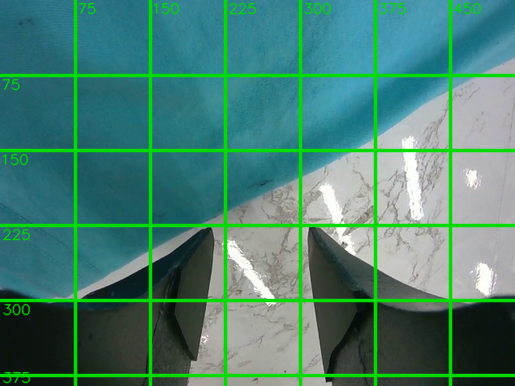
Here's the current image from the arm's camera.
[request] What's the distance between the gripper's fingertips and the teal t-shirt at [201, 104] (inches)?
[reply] 2.5 inches
